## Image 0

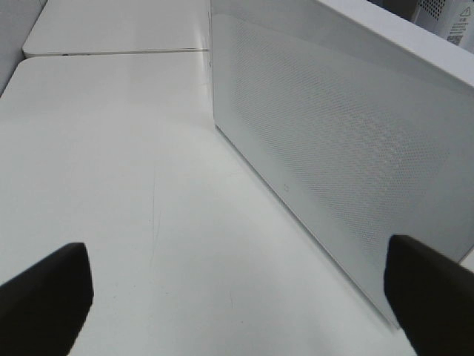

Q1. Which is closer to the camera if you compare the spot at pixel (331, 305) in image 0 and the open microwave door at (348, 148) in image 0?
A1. Pretty sure it's the open microwave door at (348, 148) in image 0.

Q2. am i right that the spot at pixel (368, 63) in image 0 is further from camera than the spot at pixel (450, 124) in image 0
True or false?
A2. true

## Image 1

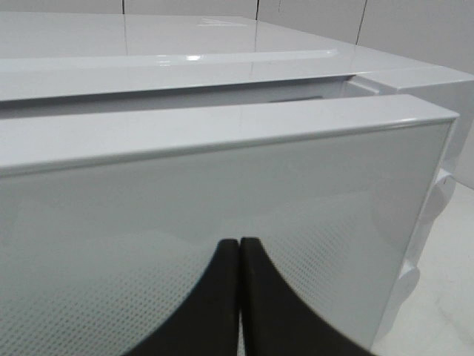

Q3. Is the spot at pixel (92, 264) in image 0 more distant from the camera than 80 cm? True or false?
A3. false

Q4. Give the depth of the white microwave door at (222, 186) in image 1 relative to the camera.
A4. I'd estimate 11.6 cm.

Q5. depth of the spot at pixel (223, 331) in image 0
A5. I'd say 35.0 cm.

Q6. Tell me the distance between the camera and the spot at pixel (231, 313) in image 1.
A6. About 7.7 cm from the camera.

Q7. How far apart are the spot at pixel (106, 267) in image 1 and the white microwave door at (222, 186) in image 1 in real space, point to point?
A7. Around 4.2 cm.

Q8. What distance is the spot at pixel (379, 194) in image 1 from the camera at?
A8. The camera is 15.4 cm from the spot at pixel (379, 194) in image 1.

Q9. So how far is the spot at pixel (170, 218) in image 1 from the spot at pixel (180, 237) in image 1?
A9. 0.8 cm

